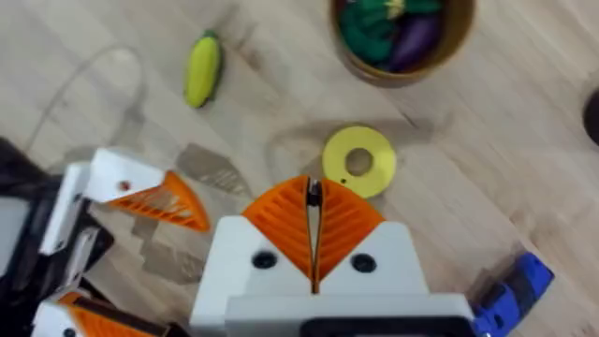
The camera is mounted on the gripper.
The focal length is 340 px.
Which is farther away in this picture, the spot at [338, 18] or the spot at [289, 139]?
spot at [289, 139]

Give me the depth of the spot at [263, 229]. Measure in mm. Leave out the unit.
158

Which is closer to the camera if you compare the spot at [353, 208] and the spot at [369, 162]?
spot at [353, 208]

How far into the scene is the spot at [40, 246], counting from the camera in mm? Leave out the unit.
255

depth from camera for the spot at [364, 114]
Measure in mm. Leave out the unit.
428

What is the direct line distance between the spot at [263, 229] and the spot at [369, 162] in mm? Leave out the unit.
294

